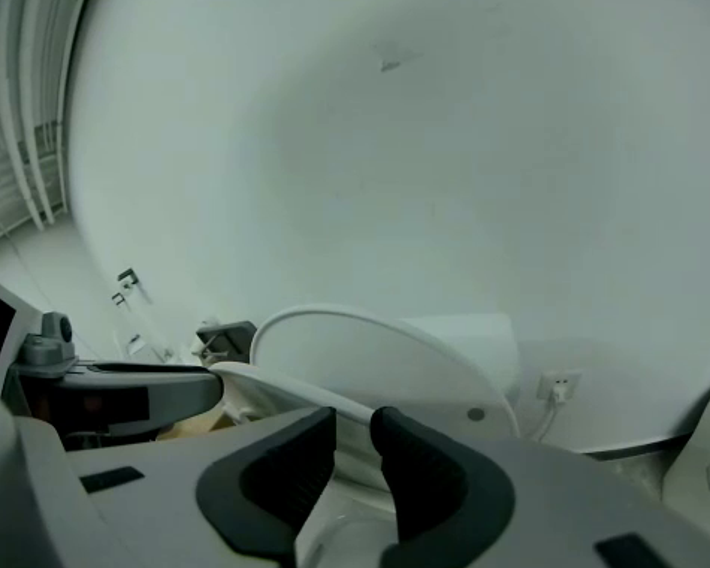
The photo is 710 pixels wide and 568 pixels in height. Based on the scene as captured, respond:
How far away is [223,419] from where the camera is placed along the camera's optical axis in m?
0.371

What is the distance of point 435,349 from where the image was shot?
5.88 inches

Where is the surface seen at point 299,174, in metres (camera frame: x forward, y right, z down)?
(0.380, -0.098, -0.197)

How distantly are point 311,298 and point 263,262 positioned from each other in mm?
150

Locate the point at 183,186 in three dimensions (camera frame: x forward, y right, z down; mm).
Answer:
(527, -482, -282)

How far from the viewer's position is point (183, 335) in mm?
1119

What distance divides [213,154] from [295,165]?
241mm

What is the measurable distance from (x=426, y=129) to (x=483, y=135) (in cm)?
7.5

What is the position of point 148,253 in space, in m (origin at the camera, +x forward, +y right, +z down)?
(0.846, -0.964, -0.156)

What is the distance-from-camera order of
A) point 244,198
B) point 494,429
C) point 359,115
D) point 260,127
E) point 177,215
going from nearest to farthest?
point 494,429, point 359,115, point 260,127, point 244,198, point 177,215

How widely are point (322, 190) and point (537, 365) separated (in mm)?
526

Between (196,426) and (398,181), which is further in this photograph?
(196,426)

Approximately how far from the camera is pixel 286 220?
0.442m

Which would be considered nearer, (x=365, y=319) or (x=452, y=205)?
(x=365, y=319)

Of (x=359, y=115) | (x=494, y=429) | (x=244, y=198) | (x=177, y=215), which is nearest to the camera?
(x=494, y=429)

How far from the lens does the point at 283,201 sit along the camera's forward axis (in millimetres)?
423

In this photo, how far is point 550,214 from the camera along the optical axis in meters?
0.249

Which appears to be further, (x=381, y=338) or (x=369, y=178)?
(x=369, y=178)

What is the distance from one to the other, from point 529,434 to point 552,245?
0.528 meters

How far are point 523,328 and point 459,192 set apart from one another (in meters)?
0.259

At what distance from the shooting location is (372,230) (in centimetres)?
37.8

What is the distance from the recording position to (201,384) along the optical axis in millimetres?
124

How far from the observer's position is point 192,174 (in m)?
0.491
